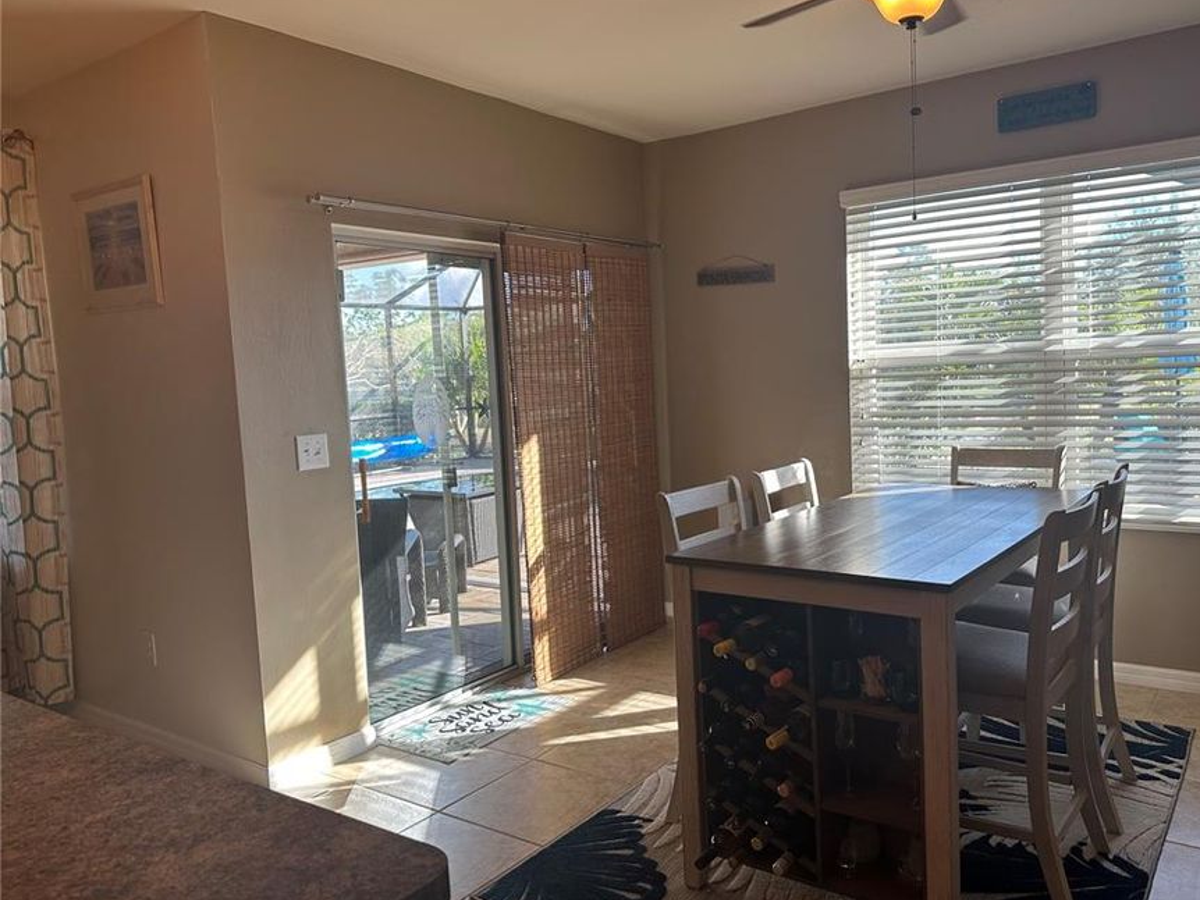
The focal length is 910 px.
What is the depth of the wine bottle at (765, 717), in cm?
224.2
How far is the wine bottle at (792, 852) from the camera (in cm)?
219.5
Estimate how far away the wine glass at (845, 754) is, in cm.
224.0
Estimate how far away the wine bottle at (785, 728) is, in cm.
220.5
